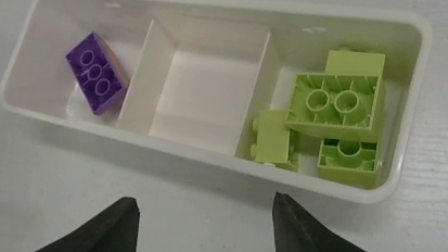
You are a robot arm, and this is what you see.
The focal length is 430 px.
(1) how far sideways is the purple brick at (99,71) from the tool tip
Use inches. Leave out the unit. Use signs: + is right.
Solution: -3.5
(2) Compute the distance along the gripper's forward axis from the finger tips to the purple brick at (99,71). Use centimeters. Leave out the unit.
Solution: 18.2
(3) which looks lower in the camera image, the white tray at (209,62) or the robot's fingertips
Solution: the robot's fingertips
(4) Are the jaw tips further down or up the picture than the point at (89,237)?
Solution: up
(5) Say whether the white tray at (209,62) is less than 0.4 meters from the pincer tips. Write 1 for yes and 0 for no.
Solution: 1
